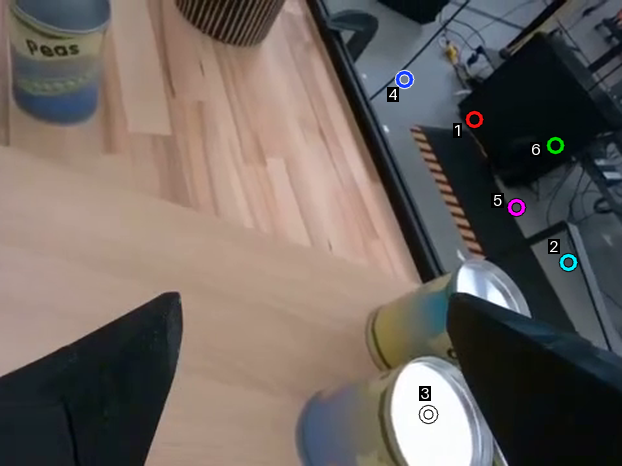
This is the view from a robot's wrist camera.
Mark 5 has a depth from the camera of 2.32 meters.
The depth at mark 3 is 0.22 meters.
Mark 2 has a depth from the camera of 2.33 meters.
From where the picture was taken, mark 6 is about 2.13 meters away.
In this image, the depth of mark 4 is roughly 2.42 meters.
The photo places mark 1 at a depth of 2.44 meters.
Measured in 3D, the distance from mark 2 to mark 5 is 0.40 meters.
